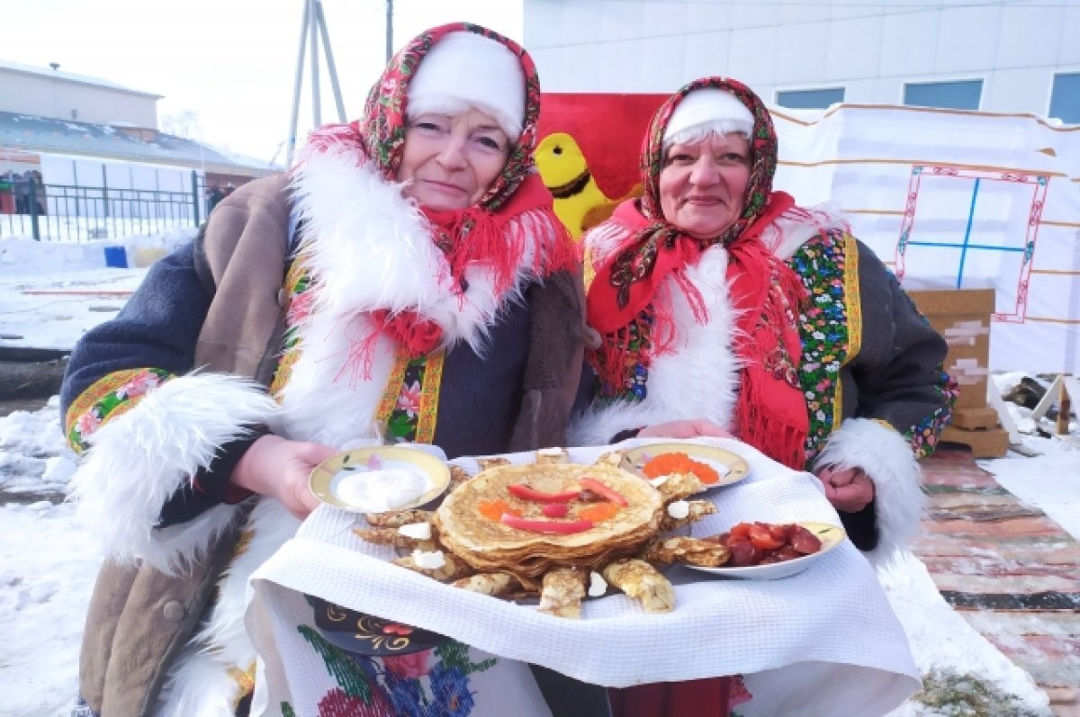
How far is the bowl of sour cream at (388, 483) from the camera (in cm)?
107.7
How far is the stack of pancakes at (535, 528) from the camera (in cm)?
94.0
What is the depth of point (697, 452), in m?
1.211
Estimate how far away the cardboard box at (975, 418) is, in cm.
455.9
